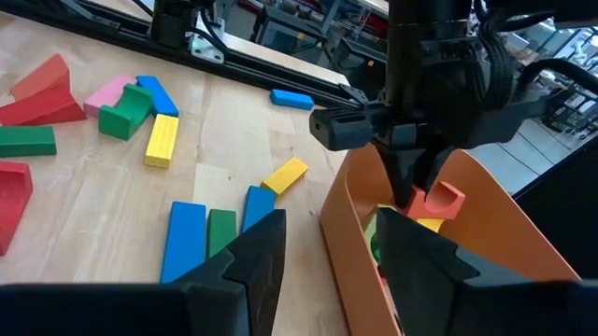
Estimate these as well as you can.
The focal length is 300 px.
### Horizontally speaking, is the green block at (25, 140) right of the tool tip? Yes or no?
No

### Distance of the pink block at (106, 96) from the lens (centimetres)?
32.3

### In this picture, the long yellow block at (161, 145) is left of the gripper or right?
left

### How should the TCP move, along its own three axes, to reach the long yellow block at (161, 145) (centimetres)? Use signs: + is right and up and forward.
-15.3, -2.9, 20.0

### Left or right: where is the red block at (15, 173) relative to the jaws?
left

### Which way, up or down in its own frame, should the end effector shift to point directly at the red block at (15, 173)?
down

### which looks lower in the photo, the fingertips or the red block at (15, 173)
The fingertips

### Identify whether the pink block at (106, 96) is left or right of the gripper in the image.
left

